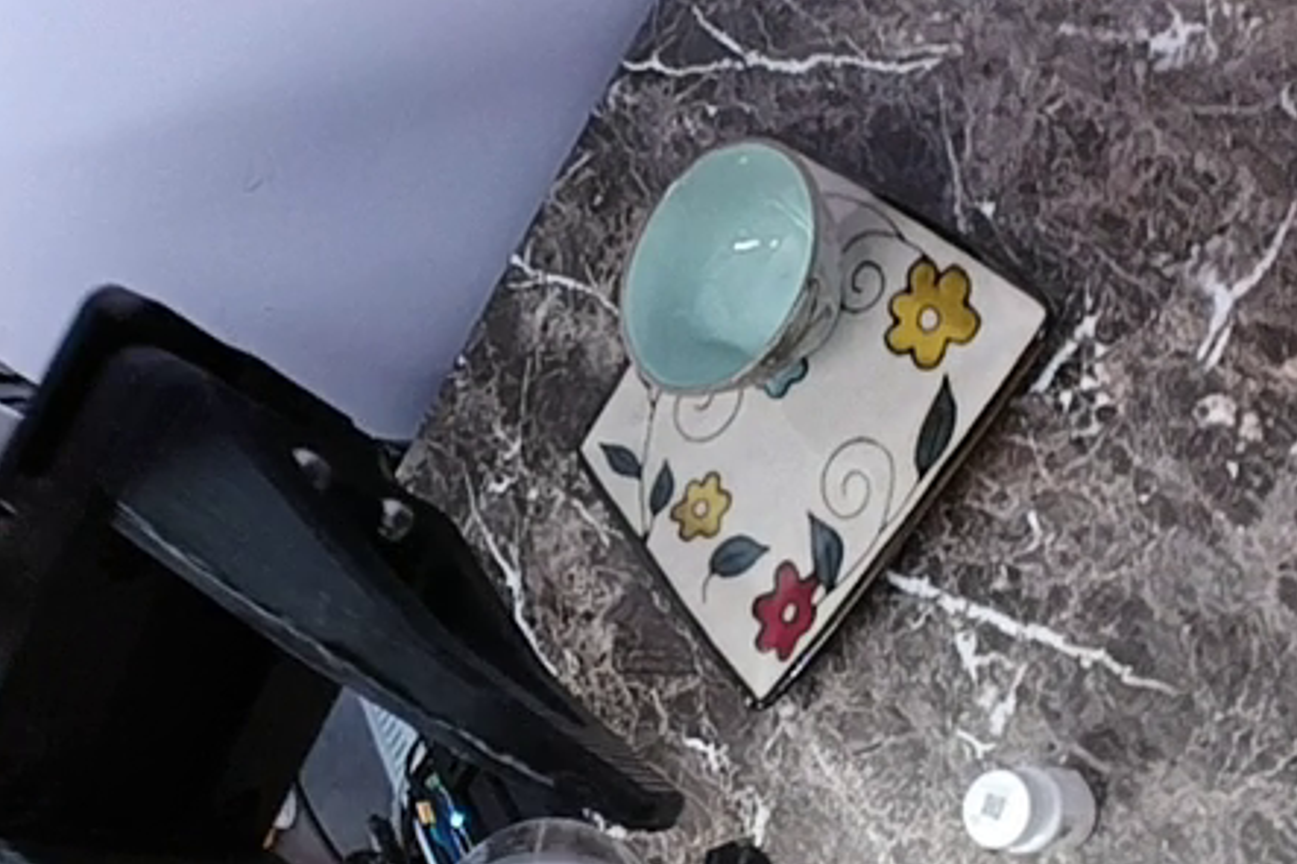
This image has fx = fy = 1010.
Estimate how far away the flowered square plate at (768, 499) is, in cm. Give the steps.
Actual span ≈ 20.1 cm
Edge pixels: (671, 582), (932, 232)
Span in pixels = sqrt((932 - 671)^2 + (582 - 232)^2) = 437 px
Depth = focal length * actual span / span in pixels = 1010 * 20.1 / 437 = 46.5 cm
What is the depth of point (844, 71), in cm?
50.4
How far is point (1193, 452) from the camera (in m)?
0.30
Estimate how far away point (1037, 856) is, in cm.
30.1
